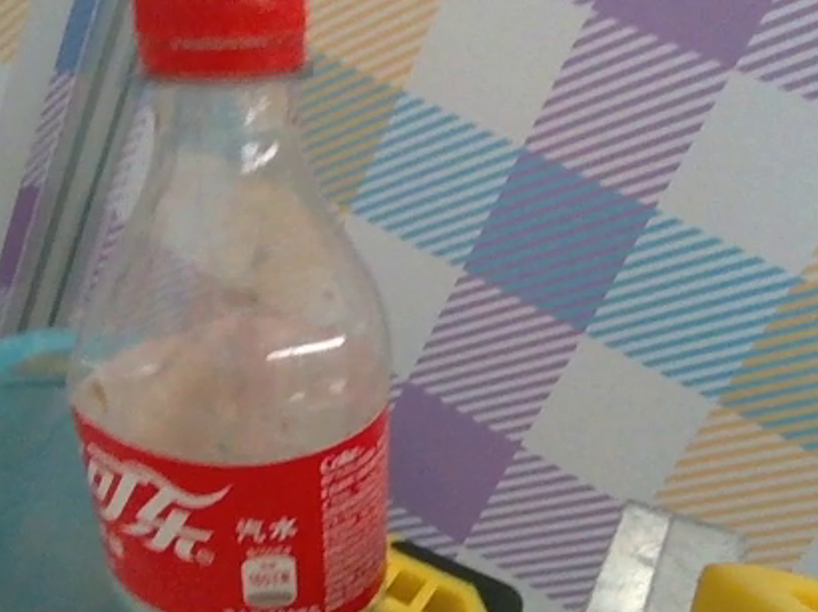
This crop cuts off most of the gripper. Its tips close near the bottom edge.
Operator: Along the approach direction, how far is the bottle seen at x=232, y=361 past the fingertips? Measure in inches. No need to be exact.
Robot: ~2 inches
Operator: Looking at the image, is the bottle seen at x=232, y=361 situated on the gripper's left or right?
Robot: left
